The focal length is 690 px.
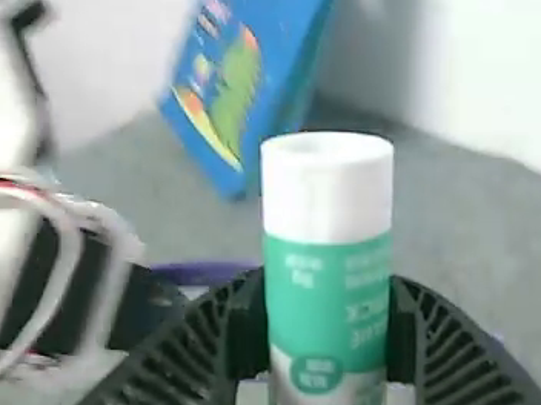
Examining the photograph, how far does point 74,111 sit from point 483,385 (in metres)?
1.250

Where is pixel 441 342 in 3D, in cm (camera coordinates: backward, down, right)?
(-10.8, 2.2, 2.7)

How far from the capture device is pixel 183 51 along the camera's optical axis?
28.28 inches

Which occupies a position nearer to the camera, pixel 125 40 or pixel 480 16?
pixel 480 16

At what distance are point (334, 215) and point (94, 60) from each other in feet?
3.513

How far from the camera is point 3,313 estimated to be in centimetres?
17.7

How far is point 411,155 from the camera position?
0.622m

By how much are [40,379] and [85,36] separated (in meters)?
0.984

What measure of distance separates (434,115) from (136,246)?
486 millimetres

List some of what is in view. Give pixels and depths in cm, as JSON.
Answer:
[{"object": "glue stick", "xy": [328, 237], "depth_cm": 10.6}]

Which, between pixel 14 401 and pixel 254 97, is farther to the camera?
pixel 254 97

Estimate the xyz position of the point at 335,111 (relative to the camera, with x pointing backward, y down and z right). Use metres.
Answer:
(-0.712, -0.095, 0.067)

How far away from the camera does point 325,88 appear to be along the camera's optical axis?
734 millimetres

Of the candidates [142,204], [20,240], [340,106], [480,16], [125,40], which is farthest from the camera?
[125,40]

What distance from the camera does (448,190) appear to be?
22.35 inches

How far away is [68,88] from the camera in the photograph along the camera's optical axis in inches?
48.96

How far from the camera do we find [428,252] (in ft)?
1.686

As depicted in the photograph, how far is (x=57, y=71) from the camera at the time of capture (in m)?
1.243
